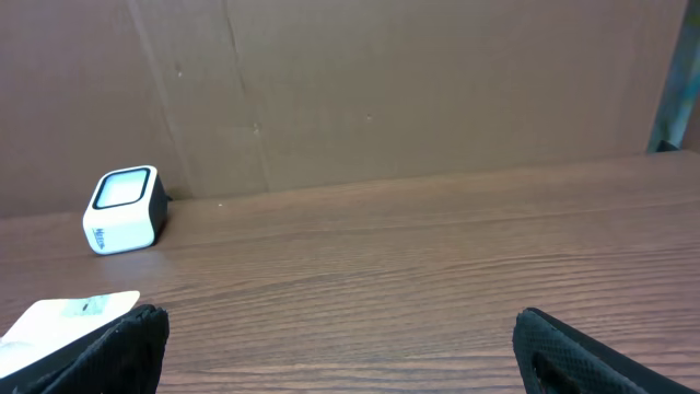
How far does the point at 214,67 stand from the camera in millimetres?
566

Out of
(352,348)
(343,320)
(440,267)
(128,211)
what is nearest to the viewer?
(352,348)

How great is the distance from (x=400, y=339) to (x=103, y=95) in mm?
605

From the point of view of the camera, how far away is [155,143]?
62.5 cm

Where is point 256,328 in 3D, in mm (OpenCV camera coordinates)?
(-89, 131, 348)

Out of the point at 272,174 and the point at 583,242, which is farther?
the point at 272,174

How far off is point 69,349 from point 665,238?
0.54 m

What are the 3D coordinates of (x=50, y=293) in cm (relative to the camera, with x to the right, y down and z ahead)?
(-37.2, 12.3, 44.1)

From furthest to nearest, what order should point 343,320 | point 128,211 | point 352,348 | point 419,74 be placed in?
point 419,74, point 128,211, point 343,320, point 352,348

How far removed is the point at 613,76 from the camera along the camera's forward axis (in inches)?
22.64

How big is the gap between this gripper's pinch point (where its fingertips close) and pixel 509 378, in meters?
0.24

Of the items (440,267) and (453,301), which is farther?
(440,267)

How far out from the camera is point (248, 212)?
0.59m

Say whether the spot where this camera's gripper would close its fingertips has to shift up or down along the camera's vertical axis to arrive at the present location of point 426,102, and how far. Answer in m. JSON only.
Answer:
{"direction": "up", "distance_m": 0.191}

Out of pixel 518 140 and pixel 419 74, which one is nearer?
pixel 419 74

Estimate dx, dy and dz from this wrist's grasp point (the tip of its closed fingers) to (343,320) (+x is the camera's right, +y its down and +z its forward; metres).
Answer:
(-0.003, 0.086, 0.251)

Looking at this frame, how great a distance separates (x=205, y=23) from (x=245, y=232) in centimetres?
32.4

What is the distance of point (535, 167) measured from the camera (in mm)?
616

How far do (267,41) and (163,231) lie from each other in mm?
341

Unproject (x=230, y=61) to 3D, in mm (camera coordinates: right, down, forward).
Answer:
(-186, -213, 563)

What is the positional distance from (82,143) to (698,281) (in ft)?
2.87

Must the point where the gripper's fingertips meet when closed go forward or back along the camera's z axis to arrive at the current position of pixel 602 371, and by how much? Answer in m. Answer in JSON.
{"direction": "back", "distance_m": 0.031}

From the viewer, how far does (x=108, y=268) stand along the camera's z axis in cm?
47.9

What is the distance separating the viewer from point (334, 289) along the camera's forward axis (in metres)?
0.39

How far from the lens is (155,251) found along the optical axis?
0.51 metres

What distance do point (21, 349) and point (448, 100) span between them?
62.3 cm

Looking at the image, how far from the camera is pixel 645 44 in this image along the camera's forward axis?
555 mm
